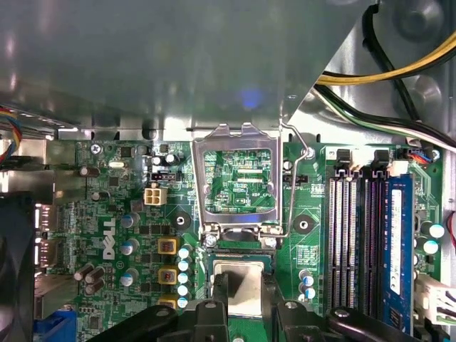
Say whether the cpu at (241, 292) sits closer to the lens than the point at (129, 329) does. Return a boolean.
False
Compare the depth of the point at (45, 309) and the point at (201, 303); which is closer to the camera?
point at (201, 303)
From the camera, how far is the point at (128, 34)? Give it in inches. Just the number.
2.4
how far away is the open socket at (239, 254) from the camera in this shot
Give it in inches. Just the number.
6.5
